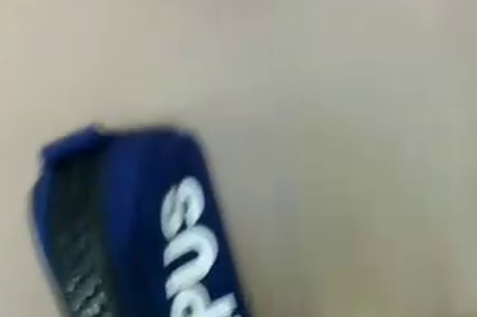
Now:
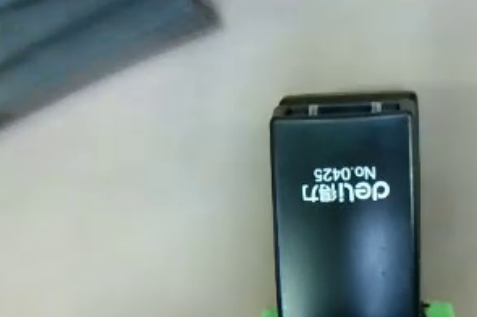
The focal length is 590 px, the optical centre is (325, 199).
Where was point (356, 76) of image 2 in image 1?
out of view
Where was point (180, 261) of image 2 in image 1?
out of view
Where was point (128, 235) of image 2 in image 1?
out of view
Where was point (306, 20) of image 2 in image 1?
out of view
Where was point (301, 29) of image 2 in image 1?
out of view
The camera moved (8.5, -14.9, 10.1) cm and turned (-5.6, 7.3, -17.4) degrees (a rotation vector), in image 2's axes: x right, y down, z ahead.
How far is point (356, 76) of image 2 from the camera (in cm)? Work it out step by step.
Match in image 1: out of view, so can't triangulate
Depth by eye ≈ 15.7 cm
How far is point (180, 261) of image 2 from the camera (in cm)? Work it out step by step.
Match in image 1: out of view, so can't triangulate
Depth by eye ≈ 16.7 cm
